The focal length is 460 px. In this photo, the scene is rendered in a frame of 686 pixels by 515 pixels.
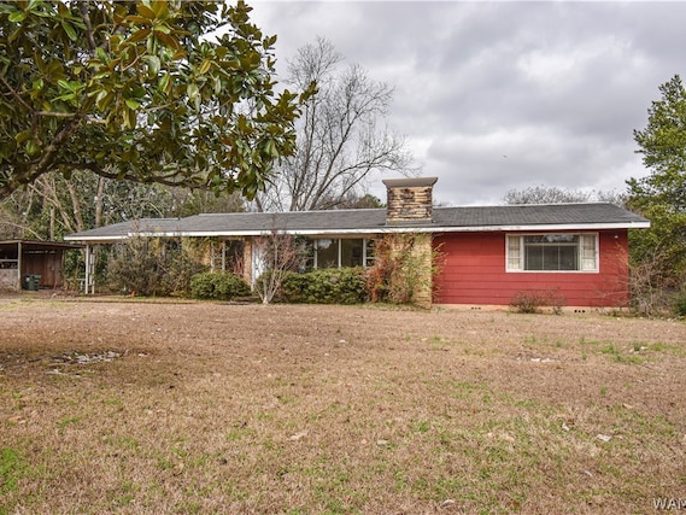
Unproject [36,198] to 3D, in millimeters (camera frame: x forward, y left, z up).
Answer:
(28284, 19166, 3698)

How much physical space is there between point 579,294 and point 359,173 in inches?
773

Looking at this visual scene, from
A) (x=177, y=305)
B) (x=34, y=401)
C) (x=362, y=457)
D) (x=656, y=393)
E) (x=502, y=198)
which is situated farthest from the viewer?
(x=502, y=198)

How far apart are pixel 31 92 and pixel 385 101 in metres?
29.0

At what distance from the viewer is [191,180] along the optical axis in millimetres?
5489

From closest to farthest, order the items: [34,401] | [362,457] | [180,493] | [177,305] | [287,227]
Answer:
[180,493] < [362,457] < [34,401] < [177,305] < [287,227]

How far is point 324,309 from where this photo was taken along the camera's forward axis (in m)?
13.5

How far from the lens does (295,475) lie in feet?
9.41

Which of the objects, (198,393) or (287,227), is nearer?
(198,393)

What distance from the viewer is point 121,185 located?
1175 inches

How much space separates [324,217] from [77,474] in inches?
638

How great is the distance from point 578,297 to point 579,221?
2.36m

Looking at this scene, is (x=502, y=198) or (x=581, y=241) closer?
(x=581, y=241)

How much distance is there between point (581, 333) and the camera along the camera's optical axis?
9.37 meters

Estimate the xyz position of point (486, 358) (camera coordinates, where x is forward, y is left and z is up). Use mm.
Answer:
(6606, -2013, -1425)

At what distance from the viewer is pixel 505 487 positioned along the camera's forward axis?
2797 mm

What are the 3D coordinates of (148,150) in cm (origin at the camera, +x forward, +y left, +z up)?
(530, 225, 125)

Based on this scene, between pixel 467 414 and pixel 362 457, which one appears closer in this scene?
pixel 362 457

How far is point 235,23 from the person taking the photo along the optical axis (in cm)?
499

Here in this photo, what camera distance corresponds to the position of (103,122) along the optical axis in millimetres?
3720

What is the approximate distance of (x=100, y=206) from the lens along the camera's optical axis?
94.2 feet

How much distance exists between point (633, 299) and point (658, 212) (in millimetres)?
6482

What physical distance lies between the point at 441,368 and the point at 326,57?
29.3 m
